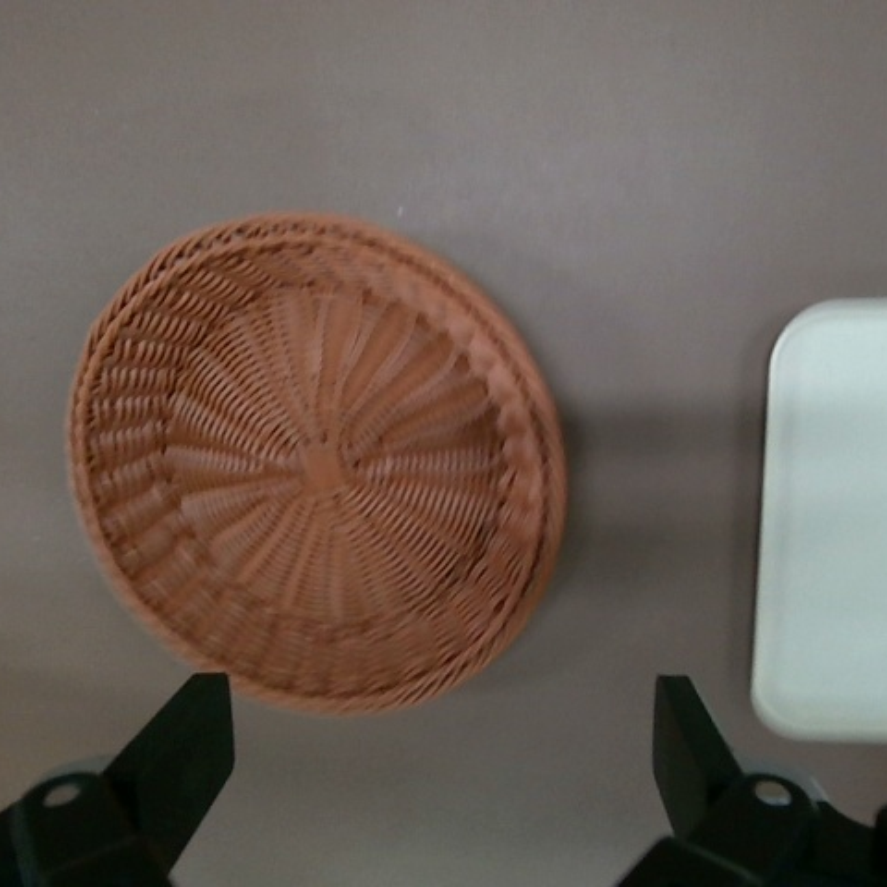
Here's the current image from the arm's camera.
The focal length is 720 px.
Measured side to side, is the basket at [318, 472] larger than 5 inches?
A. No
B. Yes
B
